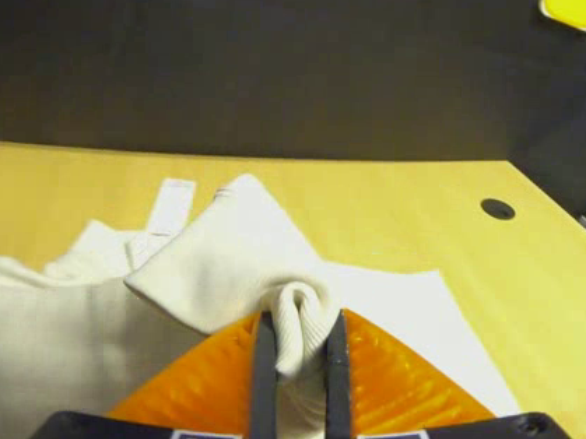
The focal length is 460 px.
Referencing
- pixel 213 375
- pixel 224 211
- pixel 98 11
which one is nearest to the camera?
pixel 213 375

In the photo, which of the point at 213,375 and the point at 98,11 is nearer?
the point at 213,375

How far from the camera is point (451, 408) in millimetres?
89

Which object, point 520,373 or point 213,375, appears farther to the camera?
point 520,373

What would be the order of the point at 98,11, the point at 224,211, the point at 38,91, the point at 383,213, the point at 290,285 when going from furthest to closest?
1. the point at 383,213
2. the point at 38,91
3. the point at 98,11
4. the point at 224,211
5. the point at 290,285

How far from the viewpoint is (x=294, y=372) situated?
4.96 inches

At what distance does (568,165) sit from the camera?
2.510ft

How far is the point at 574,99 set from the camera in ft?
2.024

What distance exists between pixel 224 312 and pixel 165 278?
2.6 centimetres

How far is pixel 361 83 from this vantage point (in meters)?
0.506

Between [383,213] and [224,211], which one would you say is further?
[383,213]

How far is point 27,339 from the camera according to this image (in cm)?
29.2

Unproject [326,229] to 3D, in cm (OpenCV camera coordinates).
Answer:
(3.8, 1.4, 51.2)

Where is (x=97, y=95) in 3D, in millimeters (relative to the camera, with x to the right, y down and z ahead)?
(-222, -147, 450)

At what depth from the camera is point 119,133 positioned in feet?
1.668

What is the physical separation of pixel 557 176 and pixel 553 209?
21.6 cm

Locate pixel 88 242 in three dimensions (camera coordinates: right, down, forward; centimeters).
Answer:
(-20.0, 3.4, 41.3)

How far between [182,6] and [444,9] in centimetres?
29.1

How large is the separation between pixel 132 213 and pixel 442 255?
13.91 inches

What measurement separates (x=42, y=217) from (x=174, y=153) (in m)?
0.199

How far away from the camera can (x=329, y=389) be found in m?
0.103

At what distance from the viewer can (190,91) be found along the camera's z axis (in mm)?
469

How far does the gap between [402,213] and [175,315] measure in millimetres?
444
